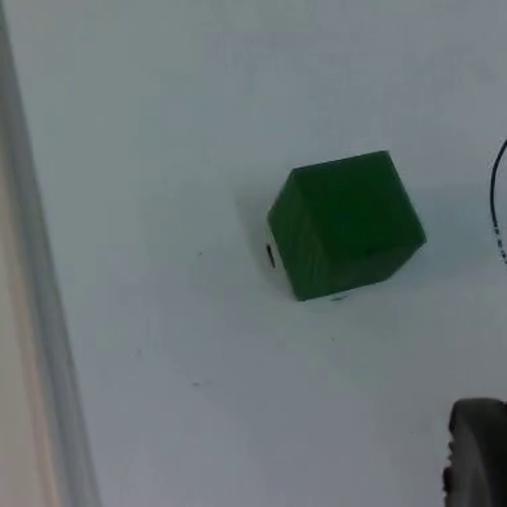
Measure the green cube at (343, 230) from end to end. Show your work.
Physical span ≈ 6.3 cm
Endpoints: (325, 163), (358, 286)
Span in pixels = √((358 − 325)² + (286 − 163)²) = 127 px
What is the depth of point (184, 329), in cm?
38.1
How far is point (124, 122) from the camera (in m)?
0.43
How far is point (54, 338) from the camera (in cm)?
36.8
